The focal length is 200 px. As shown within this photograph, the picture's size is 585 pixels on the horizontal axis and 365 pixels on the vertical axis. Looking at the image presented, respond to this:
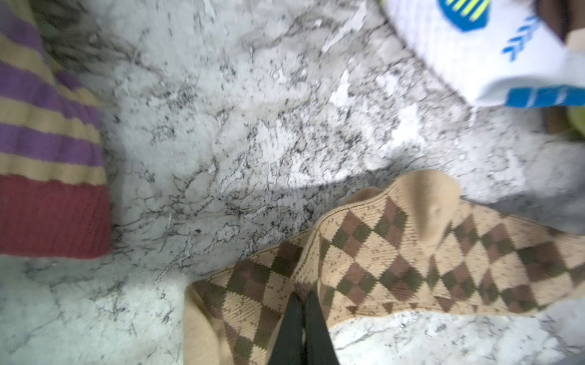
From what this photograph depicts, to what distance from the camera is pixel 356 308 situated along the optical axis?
0.150 metres

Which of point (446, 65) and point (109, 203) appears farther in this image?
point (446, 65)

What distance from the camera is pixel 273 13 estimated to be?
0.449 feet

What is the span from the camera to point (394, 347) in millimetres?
169

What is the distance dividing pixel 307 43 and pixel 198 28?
71mm

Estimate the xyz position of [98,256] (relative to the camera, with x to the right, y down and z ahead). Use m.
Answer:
(-0.118, 0.039, 0.119)

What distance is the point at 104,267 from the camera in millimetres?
130

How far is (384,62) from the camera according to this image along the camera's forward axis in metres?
0.152

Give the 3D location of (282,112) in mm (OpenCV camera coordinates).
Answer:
(-12, -48, 142)

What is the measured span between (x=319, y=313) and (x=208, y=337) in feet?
0.323

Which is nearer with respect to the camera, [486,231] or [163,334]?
[163,334]

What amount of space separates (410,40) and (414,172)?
9.1 cm

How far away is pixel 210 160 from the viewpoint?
0.137 m

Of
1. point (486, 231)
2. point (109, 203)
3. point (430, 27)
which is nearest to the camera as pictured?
point (109, 203)

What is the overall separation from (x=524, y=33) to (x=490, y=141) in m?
0.080

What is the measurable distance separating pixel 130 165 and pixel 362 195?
0.154 m

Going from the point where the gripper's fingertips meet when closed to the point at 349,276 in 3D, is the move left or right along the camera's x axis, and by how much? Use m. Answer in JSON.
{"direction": "right", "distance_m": 0.036}

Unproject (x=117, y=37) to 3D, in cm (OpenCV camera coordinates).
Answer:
(-10.9, -8.4, 12.3)

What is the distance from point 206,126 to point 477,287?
0.234 metres

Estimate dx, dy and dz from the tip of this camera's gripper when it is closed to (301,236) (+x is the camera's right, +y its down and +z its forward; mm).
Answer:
(2, -17, 50)

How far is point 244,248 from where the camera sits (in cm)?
14.4

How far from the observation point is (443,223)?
0.148 metres

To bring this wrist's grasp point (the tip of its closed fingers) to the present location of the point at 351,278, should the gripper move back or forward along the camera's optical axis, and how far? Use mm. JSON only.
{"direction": "forward", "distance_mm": 49}

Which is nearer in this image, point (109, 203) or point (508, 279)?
point (109, 203)

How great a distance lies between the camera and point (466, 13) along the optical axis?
0.145 metres

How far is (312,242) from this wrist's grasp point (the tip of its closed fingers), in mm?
31

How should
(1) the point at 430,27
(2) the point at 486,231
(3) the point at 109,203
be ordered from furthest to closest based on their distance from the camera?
(2) the point at 486,231 → (1) the point at 430,27 → (3) the point at 109,203
